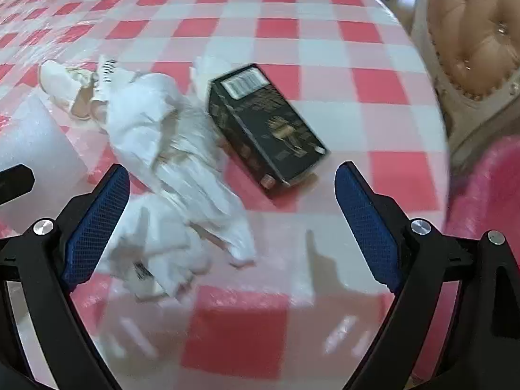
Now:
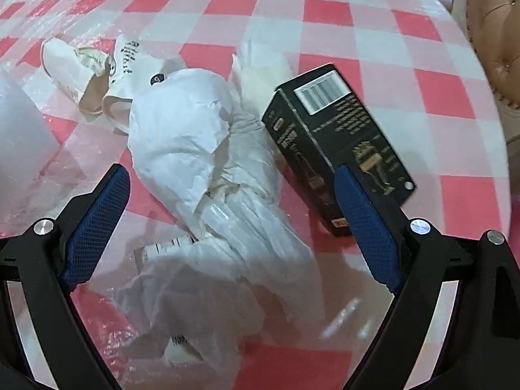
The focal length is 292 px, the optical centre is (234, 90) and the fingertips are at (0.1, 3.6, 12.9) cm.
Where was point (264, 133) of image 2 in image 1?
[207, 119]
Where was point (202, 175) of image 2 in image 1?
[155, 141]
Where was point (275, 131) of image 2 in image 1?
[215, 117]
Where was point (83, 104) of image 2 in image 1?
[74, 111]
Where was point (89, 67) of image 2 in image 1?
[78, 80]
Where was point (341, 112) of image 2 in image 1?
[260, 97]
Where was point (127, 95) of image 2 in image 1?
[106, 98]
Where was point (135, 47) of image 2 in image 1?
[113, 64]
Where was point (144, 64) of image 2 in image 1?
[120, 76]
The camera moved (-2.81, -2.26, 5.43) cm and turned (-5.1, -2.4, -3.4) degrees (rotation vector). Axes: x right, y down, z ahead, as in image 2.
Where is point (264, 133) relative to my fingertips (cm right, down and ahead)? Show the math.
Match in image 1: (207, 119)
Lens distortion: small
With the camera's turn undone = (207, 119) rotated by (5.1, 2.4, 3.4) degrees = (219, 92)
Parallax in x = 219 - 264 = -45 px
Pixels from centre = 219 - 234 = -15 px
Depth = (focal length · move right - pixels from centre · move ahead) / parallax = (292 · (-2.81) - (-15) · 5.43) / (-45) = (-820.52 - (-81.45)) / (-45) = -739.07 / (-45) = 16.4 cm
Right of the camera = (x - centre x) · depth / focal length = (264 - 234) · 16.4 / 292 = 1.7 cm
Down from the camera = (y - centre y) · depth / focal length = (133 - 90) · 16.4 / 292 = 2.4 cm
Offset = (right, down, depth) - fingertips = (1.7, 2.4, 16.4) - (0.1, 3.6, 12.9) = (1.6, -1.2, 3.5) cm
Between the fingers? no
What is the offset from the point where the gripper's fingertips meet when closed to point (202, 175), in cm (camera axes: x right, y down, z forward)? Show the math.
Match in image 1: (155, 141)
Lens distortion: small
With the camera's turn undone = (155, 141) rotated by (5.1, 2.4, 3.4) degrees = (167, 110)
Parallax in y = 110 - 175 = -65 px
Pixels from centre = 110 - 90 = 20 px
Depth = (focal length · move down - pixels from centre · move ahead) / parallax = (292 · (-2.26) - 20 · 5.43) / (-65) = (-659.92 - 108.6) / (-65) = -768.52 / (-65) = 11.8 cm
Right of the camera ≈ -1.3 cm
Down from the camera ≈ 3.6 cm
Offset = (right, down, depth) - fingertips = (-1.3, 3.6, 11.8) - (0.1, 3.6, 12.9) = (-1.4, 0.0, -1.1) cm
Between the fingers? yes
